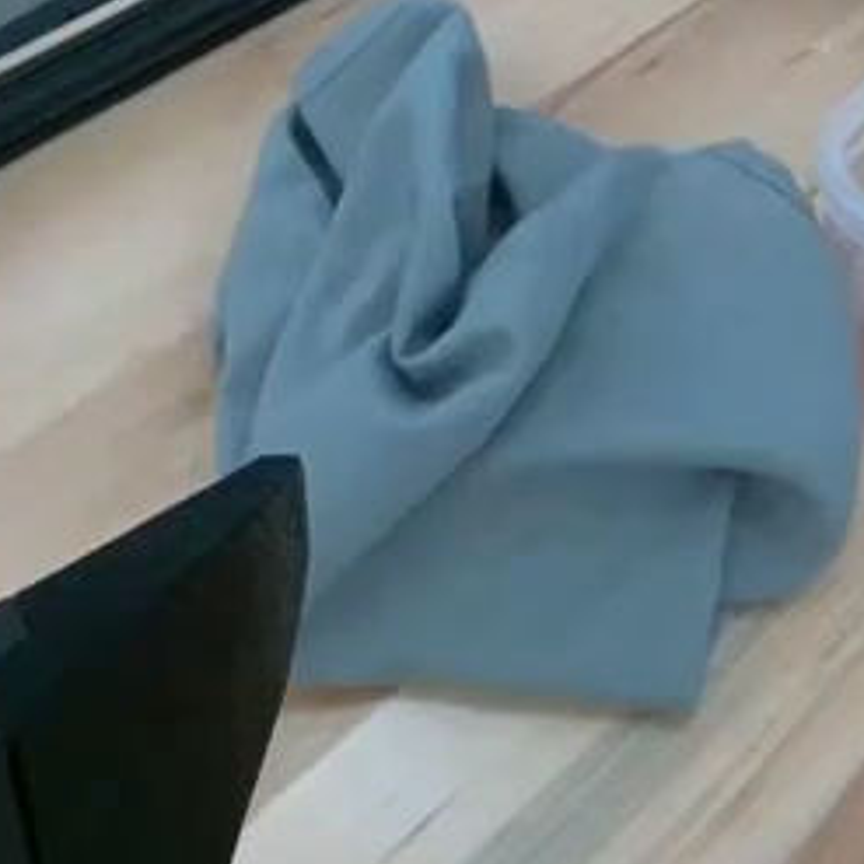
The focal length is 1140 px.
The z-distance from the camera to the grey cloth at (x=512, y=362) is 28 cm.
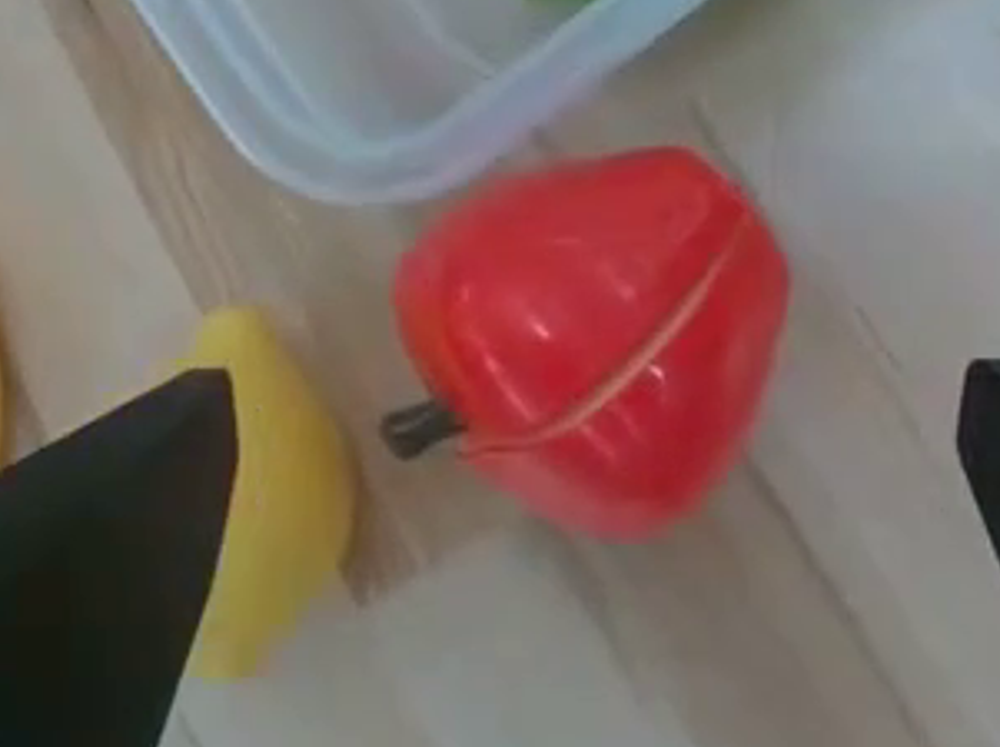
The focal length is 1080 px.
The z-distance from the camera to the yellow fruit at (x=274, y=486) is 18 cm.
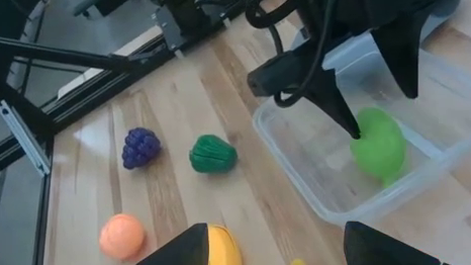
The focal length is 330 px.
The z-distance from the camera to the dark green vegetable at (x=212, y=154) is 40 cm.
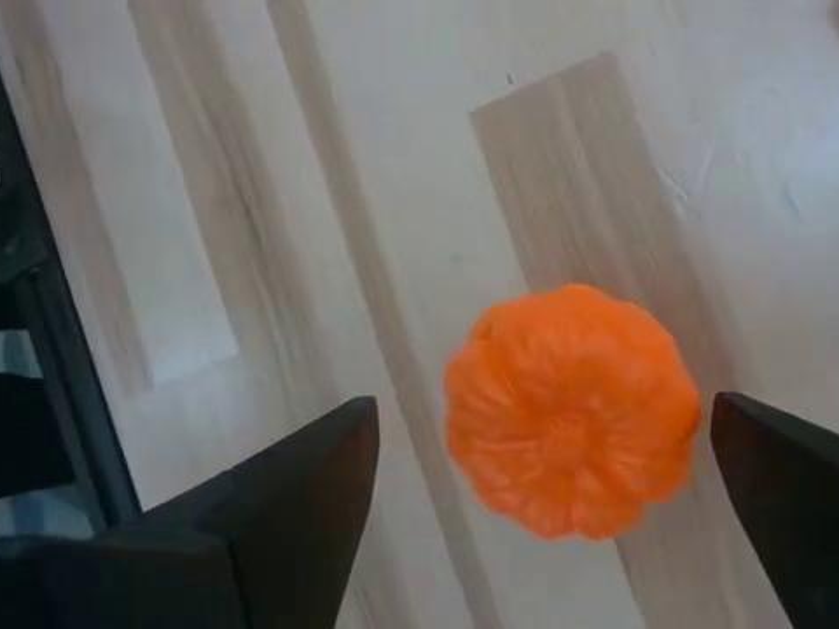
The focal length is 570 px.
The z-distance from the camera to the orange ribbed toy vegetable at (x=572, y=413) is 10 cm.
